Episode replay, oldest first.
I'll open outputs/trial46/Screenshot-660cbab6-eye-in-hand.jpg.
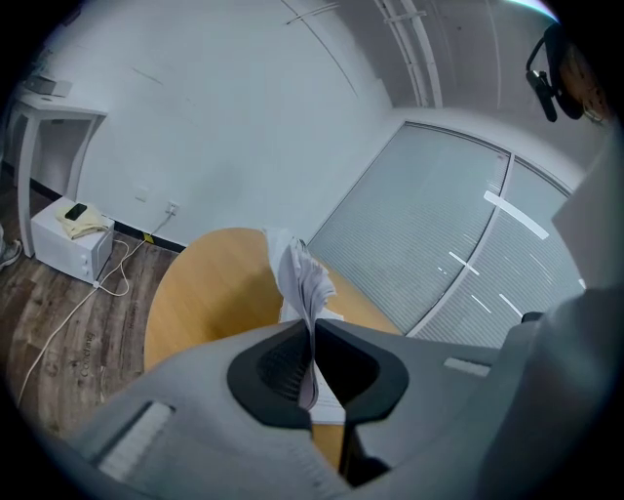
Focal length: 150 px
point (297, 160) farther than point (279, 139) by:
0.17 m
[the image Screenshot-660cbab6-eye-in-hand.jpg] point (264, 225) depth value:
1.35 m
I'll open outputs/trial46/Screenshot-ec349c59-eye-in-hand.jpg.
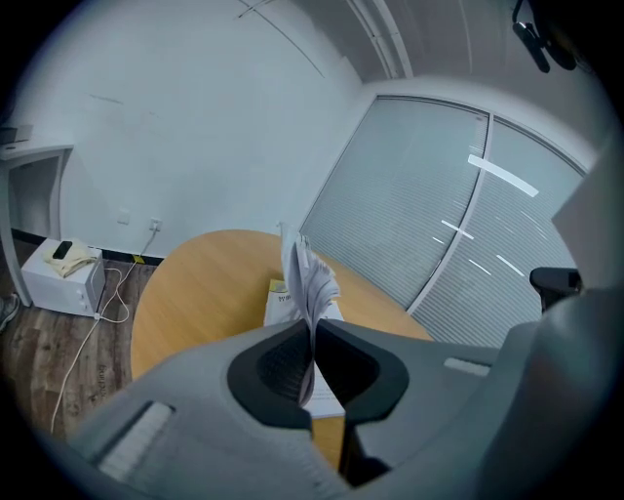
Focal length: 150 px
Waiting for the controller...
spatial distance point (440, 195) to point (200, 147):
1.63 m
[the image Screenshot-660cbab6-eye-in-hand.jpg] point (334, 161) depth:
1.32 m
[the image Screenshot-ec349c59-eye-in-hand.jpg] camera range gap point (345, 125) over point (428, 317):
0.55 m
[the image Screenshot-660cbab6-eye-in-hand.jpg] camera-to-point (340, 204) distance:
1.35 m
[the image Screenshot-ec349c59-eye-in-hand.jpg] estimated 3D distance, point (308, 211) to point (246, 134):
0.83 m
